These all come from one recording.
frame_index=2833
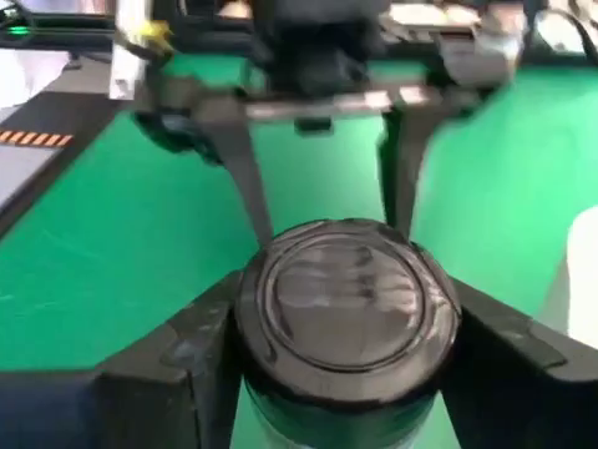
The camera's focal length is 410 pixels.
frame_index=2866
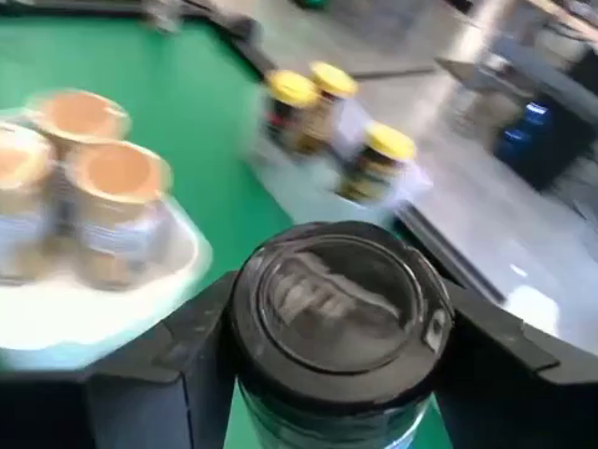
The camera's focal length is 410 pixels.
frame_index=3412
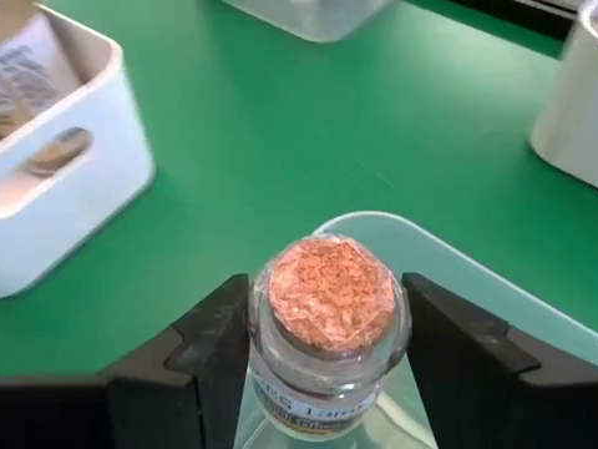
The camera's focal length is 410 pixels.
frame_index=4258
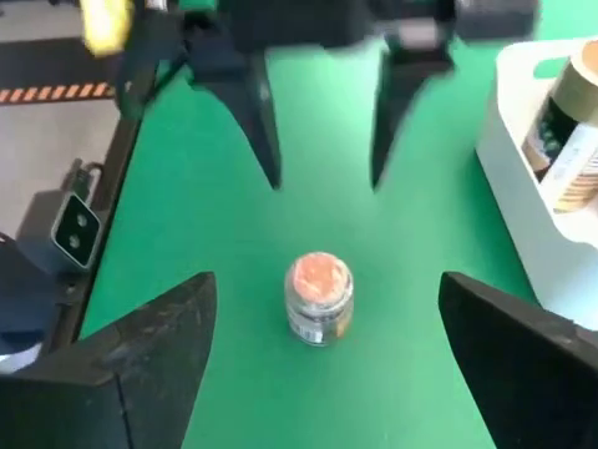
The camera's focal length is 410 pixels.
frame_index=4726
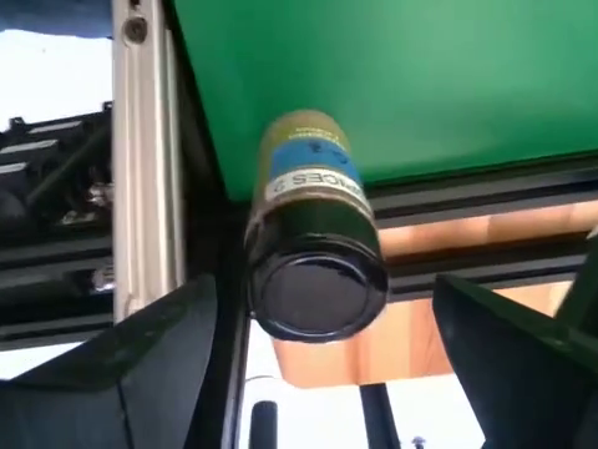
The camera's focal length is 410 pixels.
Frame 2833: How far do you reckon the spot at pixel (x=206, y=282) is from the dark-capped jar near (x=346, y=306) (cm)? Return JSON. {"estimate_cm": 16.1}
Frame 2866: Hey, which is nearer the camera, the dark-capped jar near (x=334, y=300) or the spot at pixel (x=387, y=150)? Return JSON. {"estimate": "dark-capped jar near (x=334, y=300)"}
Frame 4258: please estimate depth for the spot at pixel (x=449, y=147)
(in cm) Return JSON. {"estimate_cm": 35.4}
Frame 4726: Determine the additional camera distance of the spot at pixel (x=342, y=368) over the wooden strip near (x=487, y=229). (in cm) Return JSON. {"estimate_cm": 6.0}
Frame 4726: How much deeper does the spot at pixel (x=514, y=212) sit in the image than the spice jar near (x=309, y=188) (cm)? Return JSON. {"estimate_cm": 9.0}
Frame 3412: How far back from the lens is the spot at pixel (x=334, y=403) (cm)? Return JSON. {"estimate_cm": 8.8}
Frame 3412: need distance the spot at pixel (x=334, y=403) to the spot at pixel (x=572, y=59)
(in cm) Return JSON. {"estimate_cm": 21.7}
